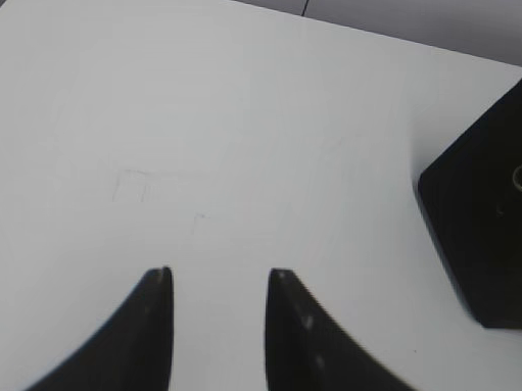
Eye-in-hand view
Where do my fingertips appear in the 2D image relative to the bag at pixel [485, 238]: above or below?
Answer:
Below.
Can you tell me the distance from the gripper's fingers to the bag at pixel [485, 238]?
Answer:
Roughly 0.32 meters.
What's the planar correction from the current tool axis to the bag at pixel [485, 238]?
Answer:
0.19 meters right / 0.10 meters down.
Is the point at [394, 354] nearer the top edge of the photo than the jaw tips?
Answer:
No.
